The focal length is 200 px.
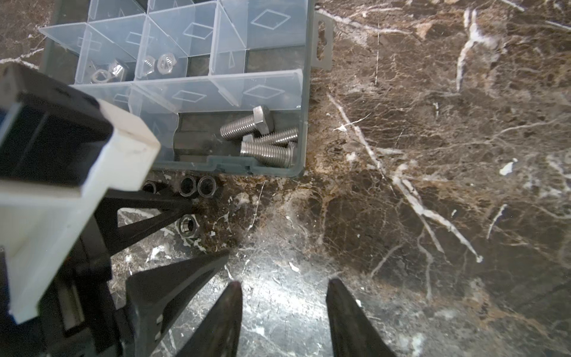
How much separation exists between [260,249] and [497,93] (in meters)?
0.230

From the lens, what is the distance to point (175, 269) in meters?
0.128

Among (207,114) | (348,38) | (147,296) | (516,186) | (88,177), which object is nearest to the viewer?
(88,177)

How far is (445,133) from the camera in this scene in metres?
0.164

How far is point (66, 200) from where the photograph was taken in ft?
0.251

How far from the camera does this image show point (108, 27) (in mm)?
196

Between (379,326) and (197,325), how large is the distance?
0.162m

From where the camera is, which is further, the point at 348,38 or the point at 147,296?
the point at 348,38

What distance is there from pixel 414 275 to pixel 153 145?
192mm

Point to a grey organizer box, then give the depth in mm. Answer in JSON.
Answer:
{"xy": [305, 123], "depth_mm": 142}

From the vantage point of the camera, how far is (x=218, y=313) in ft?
0.236

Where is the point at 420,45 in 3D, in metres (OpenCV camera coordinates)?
(0.121, -0.109, 0.178)

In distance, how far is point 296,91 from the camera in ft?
0.534

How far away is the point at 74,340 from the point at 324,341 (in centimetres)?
15.7

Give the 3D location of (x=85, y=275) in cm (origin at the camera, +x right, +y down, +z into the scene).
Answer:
(-10.5, 4.9, 10.6)

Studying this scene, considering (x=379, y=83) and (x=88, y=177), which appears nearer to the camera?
(x=88, y=177)

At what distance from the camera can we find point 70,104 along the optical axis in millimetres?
69

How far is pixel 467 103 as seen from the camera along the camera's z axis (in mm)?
163
